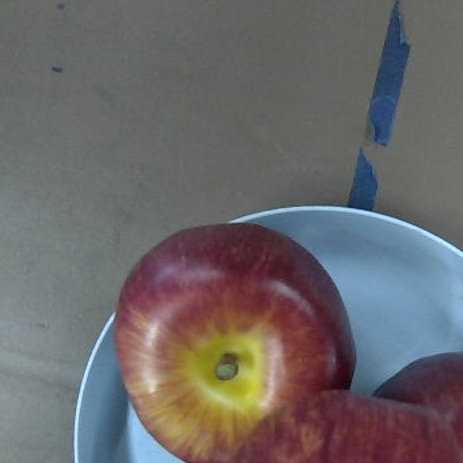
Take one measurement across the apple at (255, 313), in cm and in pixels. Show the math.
True size ≈ 6.9 cm
Endpoints: (130, 395), (323, 269)
Apparent size = √((323 - 130)² + (395 - 269)²) = 230 px
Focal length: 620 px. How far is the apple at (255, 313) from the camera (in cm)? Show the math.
Depth = focal length × true size / apparent size = 620 × 6.9 / 230 = 18.6 cm
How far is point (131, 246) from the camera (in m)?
0.246
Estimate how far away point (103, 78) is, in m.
0.240
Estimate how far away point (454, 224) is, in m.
0.238
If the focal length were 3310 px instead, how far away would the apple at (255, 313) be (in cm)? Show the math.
Depth = focal length × true size / apparent size = 3310 × 6.9 / 230 = 99.3 cm
